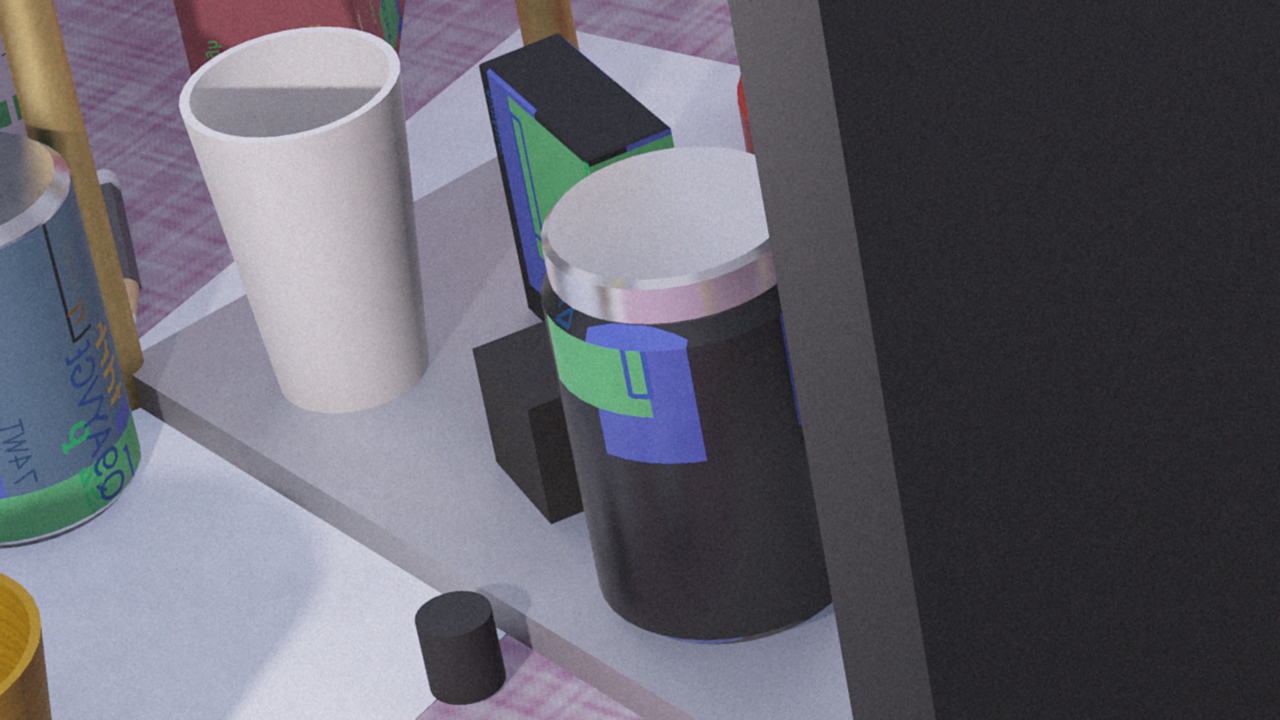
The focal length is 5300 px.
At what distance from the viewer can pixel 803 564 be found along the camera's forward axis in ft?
4.884

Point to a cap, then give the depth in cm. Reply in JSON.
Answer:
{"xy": [460, 647], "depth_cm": 150.9}

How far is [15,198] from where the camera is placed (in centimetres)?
158.3

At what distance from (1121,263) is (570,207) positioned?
0.501 m

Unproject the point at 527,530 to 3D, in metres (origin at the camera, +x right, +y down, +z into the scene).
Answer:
(-0.033, 0.050, 1.567)

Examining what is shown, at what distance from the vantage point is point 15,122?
5.979 feet

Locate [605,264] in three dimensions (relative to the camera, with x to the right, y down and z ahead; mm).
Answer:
(-9, -26, 1446)

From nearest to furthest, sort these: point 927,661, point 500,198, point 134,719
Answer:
point 927,661
point 134,719
point 500,198

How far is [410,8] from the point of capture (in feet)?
6.158

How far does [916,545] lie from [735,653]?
21.60 inches

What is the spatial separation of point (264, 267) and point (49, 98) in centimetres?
8.5

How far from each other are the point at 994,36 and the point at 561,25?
81.2 centimetres

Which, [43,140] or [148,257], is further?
[148,257]

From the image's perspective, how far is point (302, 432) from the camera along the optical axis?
5.352ft

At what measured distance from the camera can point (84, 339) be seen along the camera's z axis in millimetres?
1605

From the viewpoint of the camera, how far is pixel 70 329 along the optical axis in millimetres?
1598

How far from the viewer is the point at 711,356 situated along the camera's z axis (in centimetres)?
144.4
